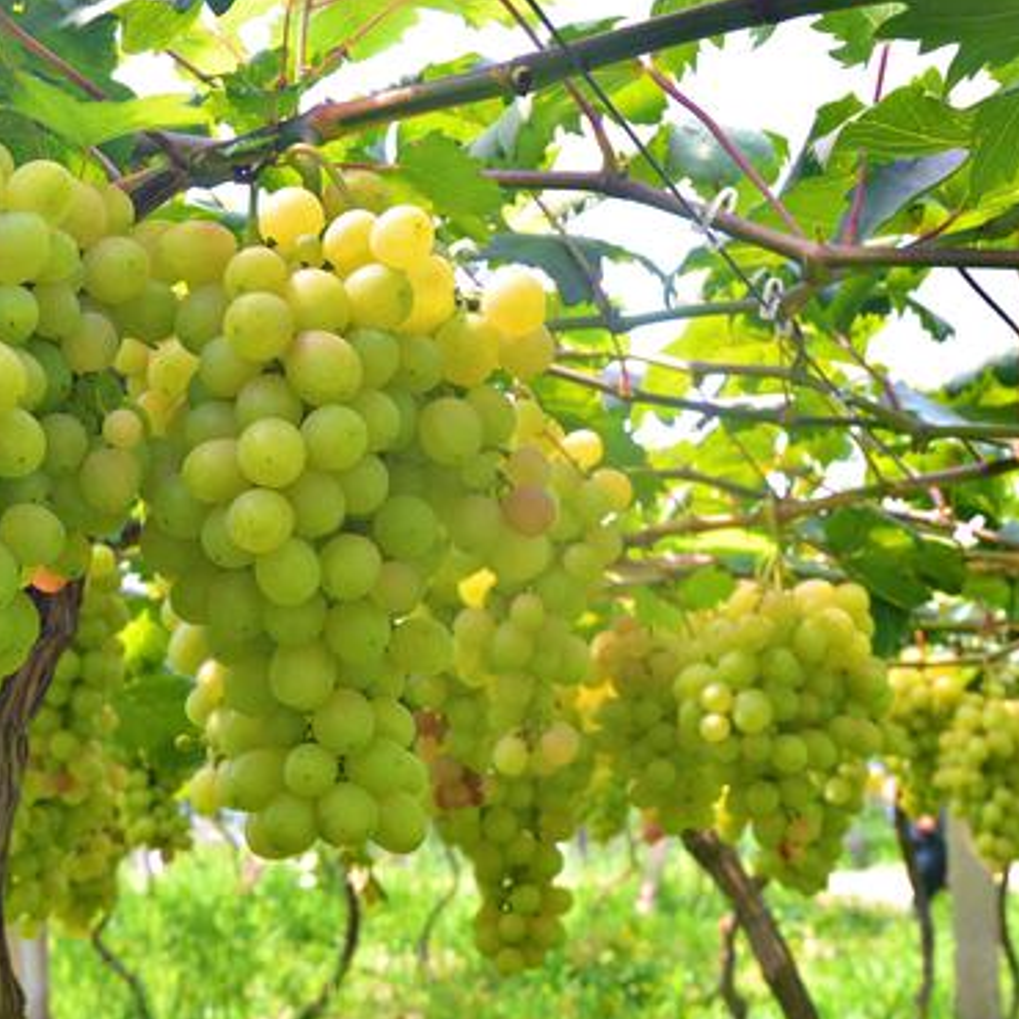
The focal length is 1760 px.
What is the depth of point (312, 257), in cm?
64.3
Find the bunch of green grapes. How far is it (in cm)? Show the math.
Location: (323, 505)
Edges: (290, 852), (356, 185)
Apparent size = sqrt((356 - 290)^2 + (852 - 185)^2) = 670 px
Real size ≈ 24.0 cm
Depth = focal length * real size / apparent size = 1760 * 24.0 / 670 = 63.0 cm
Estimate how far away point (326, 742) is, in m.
0.627
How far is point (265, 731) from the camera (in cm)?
64.0
